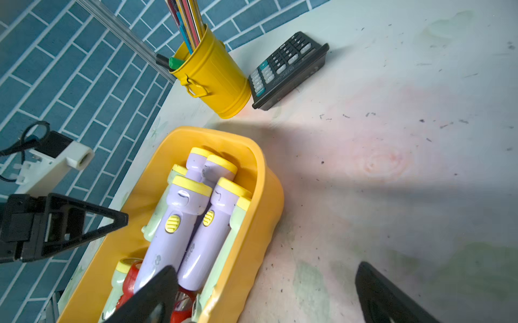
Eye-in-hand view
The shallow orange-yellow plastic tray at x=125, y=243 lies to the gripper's left.
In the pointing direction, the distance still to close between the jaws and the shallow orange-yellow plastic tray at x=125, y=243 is 130 mm.
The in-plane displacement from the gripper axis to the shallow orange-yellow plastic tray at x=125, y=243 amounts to 204 mm to the left and 128 mm down.
